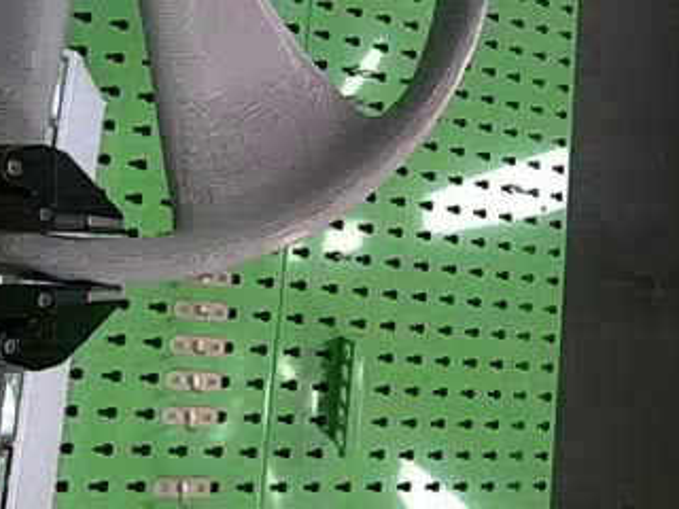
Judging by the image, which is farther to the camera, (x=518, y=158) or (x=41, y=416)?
(x=518, y=158)

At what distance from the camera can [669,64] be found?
0.997 metres

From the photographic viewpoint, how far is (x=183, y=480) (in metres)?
0.619

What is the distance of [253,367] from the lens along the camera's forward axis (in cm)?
65.9

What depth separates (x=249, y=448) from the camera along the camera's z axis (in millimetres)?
653

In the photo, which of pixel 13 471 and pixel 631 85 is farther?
pixel 631 85

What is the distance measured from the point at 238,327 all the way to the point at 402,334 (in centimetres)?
25.5

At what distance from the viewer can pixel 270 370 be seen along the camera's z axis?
2.185 feet

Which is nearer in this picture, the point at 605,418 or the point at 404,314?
the point at 404,314

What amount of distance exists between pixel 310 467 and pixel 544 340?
0.444 metres

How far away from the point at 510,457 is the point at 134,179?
2.413ft

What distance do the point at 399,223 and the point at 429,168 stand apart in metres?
0.107

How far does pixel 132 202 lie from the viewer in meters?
0.627

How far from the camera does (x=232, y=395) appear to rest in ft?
2.126

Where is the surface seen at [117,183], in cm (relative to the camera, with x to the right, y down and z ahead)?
(-31.1, -10.0, 62.0)

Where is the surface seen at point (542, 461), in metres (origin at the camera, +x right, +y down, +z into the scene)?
(0.337, 0.346, 0.783)

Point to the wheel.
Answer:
(223,128)

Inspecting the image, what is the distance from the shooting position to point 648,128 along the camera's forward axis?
3.197 feet
